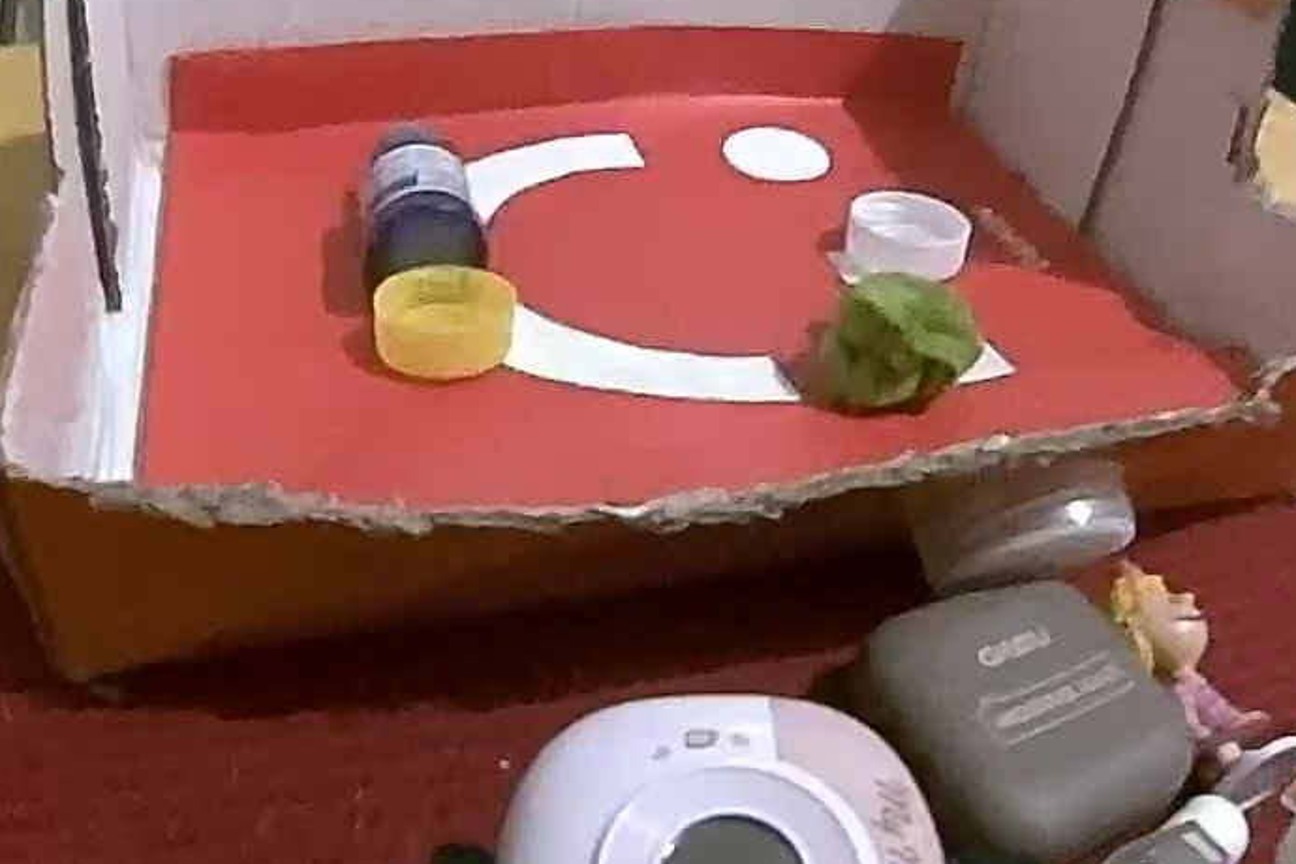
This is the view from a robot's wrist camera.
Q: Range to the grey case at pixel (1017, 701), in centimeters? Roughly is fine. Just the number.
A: 17
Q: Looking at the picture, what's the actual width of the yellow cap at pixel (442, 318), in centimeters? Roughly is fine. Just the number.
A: 3
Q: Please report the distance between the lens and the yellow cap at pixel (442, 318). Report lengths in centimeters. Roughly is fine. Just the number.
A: 23
